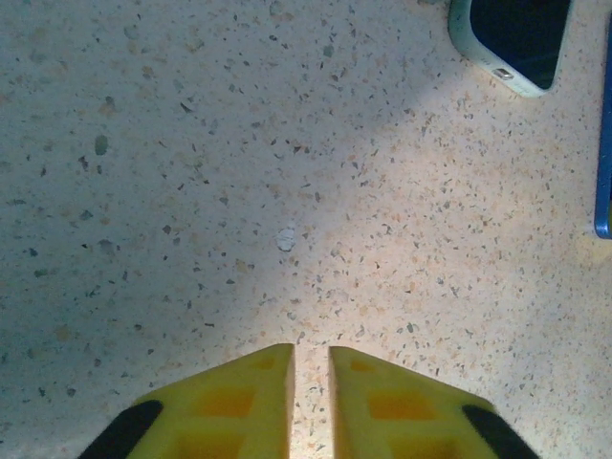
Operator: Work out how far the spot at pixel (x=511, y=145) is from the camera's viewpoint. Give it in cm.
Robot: I'd estimate 19.3 centimeters.
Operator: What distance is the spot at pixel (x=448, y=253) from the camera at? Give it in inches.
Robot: Close to 6.8 inches.
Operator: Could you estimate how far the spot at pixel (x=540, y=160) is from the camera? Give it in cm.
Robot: That's 20.6 centimeters.
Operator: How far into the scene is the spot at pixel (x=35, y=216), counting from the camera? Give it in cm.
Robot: Around 9.7 centimeters.
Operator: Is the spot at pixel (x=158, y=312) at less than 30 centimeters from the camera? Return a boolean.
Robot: true
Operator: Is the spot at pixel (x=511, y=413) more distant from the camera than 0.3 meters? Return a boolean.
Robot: false
